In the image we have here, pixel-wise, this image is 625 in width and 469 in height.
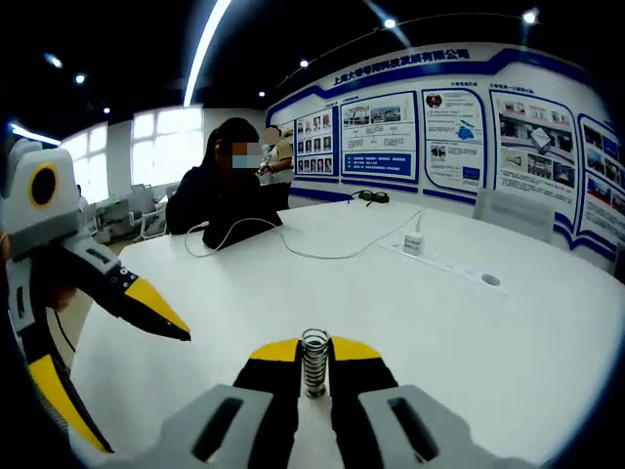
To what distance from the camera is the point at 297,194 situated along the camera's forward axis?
387.1 cm

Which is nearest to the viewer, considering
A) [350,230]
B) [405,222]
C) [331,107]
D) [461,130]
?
[350,230]

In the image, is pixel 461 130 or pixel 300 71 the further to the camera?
pixel 300 71

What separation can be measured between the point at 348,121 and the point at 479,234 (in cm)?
254.9

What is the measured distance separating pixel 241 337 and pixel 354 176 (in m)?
2.727

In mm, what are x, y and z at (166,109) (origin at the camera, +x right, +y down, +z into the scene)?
(-3148, -2776, 2770)

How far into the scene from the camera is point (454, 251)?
0.380m

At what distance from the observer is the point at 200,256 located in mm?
374

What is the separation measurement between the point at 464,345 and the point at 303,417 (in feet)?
0.558

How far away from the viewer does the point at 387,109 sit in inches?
76.67

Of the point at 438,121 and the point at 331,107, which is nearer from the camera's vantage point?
the point at 438,121

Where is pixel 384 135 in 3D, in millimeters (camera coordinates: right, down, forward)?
(806, -1262, 2107)

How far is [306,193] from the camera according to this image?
3.645m

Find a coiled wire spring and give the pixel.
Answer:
[312,363]

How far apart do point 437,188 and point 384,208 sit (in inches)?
56.95

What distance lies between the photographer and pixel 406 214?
0.715 m

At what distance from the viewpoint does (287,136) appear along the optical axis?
3.652m

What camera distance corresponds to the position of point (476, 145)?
1.310m
